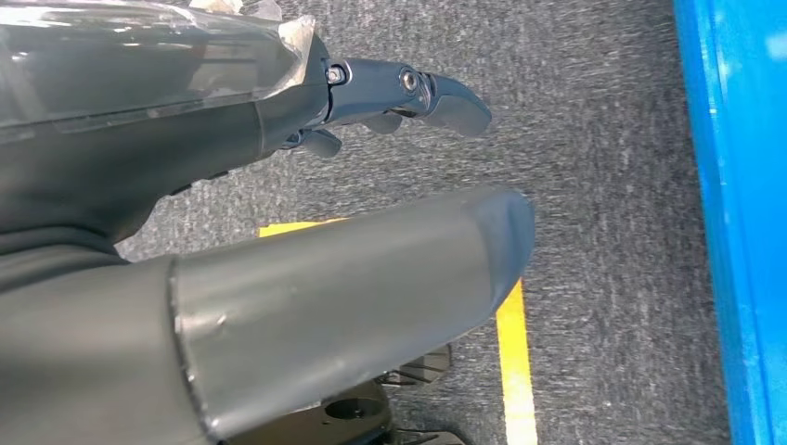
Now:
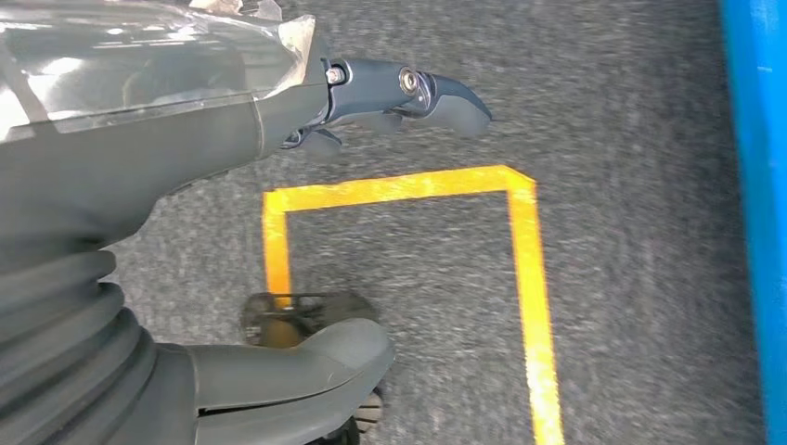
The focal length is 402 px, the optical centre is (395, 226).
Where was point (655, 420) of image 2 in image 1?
out of view
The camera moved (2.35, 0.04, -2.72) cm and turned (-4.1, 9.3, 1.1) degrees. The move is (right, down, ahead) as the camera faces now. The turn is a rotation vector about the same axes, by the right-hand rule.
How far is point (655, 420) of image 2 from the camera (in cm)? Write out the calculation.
Same point in image 1: out of view, so can't triangulate
Depth by eye ≈ 49.5 cm
